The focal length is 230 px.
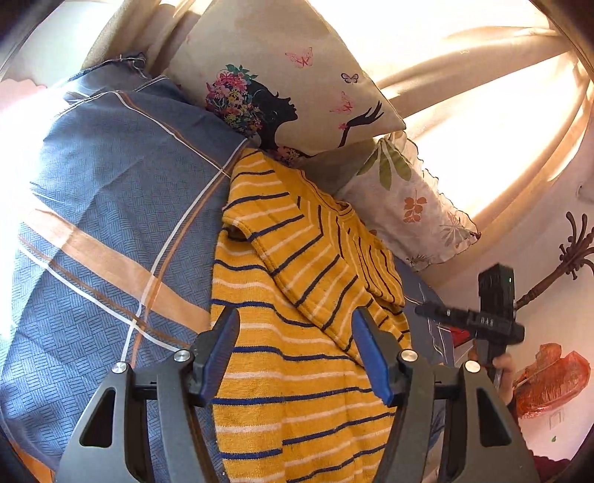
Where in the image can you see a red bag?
(550, 379)

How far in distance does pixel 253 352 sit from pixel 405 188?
1.516ft

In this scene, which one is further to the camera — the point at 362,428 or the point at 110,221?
the point at 362,428

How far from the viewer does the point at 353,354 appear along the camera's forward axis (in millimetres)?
250

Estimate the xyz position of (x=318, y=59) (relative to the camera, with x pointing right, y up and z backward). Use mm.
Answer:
(32, 270, -240)

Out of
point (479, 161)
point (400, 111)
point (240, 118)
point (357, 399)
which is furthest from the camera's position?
point (479, 161)

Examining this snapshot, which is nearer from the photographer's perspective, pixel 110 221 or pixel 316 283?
pixel 110 221

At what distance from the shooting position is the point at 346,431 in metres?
0.171

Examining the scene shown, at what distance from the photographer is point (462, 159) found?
1.491 feet

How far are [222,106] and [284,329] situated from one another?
13.82 inches

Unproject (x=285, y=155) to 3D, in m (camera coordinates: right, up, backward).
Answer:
(-0.021, 0.185, -0.419)

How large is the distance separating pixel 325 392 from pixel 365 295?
169 millimetres

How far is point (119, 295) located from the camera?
0.127 meters

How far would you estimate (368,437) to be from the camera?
17.0 cm

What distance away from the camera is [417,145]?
17.08 inches

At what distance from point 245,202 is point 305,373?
7.53 inches

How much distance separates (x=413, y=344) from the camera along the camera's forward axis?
1.343 ft

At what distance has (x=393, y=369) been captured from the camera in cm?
6.8
